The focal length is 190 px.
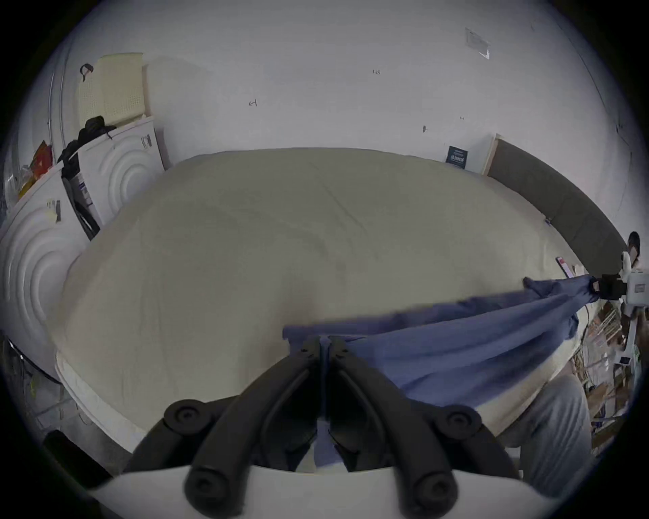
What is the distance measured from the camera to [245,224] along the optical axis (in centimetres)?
34.3

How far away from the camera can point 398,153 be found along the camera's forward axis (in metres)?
0.975

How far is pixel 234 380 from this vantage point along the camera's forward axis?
15.8cm

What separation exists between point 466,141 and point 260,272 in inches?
56.91

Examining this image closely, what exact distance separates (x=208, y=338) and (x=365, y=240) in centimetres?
27.8

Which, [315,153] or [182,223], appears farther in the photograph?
[315,153]

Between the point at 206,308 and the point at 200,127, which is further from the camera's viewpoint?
the point at 200,127

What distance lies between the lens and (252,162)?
0.672 metres

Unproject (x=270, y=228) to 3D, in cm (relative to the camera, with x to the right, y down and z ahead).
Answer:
(-9.8, -5.7, 33.4)

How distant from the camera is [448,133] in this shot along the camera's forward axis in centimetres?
85.9

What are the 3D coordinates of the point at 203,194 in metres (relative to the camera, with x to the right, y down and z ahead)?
(-0.341, -0.186, 0.451)

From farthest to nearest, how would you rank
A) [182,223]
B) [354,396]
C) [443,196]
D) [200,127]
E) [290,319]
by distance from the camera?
[200,127]
[443,196]
[182,223]
[290,319]
[354,396]

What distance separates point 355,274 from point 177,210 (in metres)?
0.468

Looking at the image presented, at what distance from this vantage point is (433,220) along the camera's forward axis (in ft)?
1.285

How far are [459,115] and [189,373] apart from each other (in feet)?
5.085

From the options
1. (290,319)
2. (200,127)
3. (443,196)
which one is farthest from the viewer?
(200,127)

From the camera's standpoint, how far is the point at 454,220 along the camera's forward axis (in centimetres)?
40.6

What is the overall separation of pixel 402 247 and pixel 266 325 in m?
0.249

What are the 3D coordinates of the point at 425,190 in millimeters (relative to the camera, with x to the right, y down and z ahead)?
(315, -220, 526)

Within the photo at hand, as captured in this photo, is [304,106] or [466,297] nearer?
[466,297]

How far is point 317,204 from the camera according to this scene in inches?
15.88

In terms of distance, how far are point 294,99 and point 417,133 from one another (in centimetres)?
71.9

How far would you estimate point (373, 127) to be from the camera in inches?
34.30
